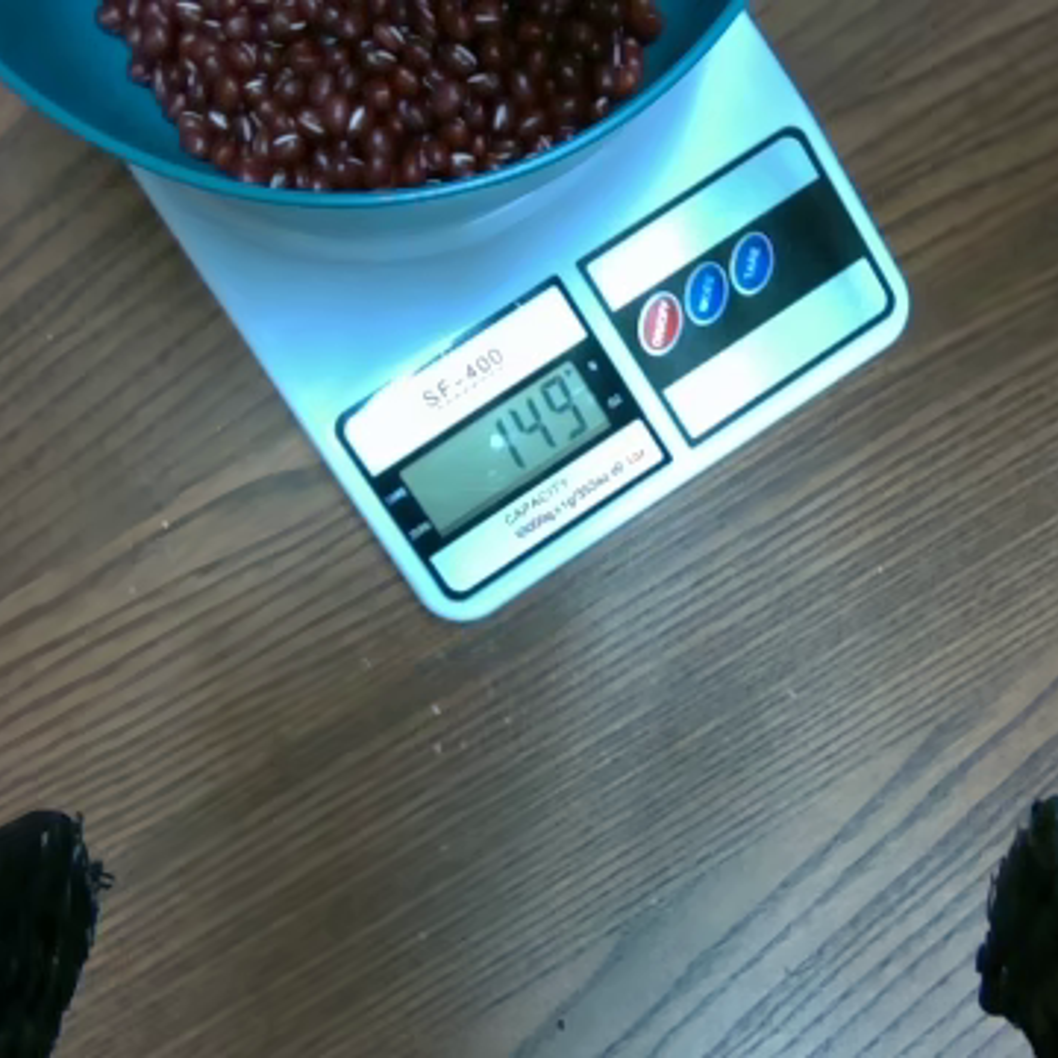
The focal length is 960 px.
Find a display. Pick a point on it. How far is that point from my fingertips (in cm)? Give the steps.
Where the fingertips would meet: pixel (550, 870), depth ≈ 9.5 cm
Display: pixel (545, 421), depth ≈ 24.7 cm
Forward = object depth - fingertip depth = 24.7 - 9.5 = 15.2 cm
Right of the fingertips ≈ -0.3 cm
Down from the fingertips ≈ -6.2 cm
Straight-line distance = √(forward² + right² + down²) = √(15.2² + (-0.3)² + (-6.2)²) = 16.4 cm
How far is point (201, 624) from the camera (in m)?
0.258
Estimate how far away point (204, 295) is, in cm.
25.9
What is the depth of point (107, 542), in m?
0.257
